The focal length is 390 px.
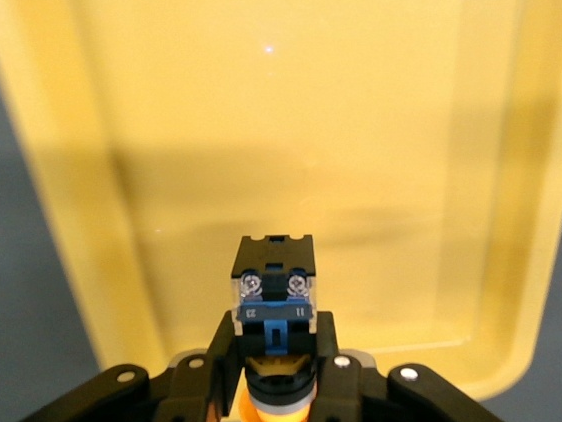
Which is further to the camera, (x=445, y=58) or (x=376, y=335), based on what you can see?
(x=376, y=335)

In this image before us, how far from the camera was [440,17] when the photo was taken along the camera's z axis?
0.611 feet

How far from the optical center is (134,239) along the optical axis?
0.755 feet

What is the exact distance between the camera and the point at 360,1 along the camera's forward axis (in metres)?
0.18

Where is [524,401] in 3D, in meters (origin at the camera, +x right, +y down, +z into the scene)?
(0.193, 0.151, 0.300)

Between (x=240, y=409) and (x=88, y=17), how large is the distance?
18.9cm

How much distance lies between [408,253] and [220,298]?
0.404ft

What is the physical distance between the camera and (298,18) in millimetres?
186

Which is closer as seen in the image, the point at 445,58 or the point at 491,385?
the point at 445,58

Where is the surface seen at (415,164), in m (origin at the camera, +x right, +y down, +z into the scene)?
(0.077, -0.027, 0.217)

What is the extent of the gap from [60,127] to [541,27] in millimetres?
236

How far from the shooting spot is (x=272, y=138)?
0.689 ft

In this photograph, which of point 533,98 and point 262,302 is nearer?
point 262,302

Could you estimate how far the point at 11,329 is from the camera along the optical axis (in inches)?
10.31

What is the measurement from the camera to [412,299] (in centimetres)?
25.5

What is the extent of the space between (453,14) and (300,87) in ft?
0.28

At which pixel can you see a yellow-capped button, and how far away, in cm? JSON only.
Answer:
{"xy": [272, 287], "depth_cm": 12.7}

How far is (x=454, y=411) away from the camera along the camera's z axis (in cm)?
9.3
